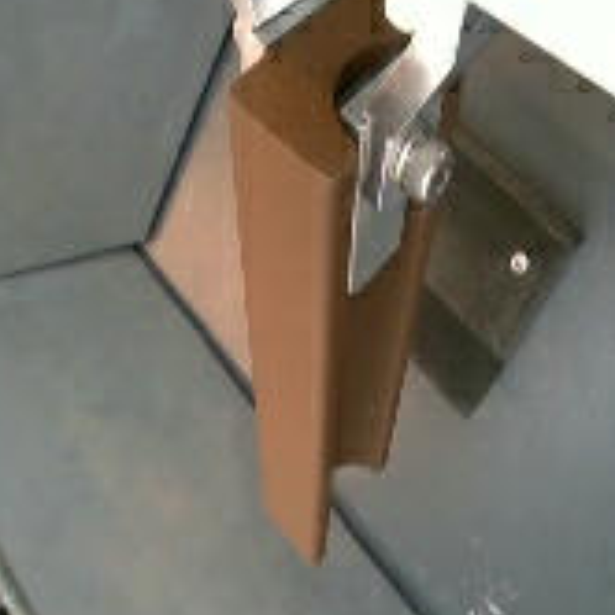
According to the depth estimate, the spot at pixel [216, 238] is 49.2 centimeters from the camera.
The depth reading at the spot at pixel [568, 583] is 37.0 centimeters.
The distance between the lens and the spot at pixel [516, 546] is 38.5 centimeters.
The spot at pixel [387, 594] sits 41.8 centimeters from the camera.
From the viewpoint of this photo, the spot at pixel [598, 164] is 35.0 centimeters away.
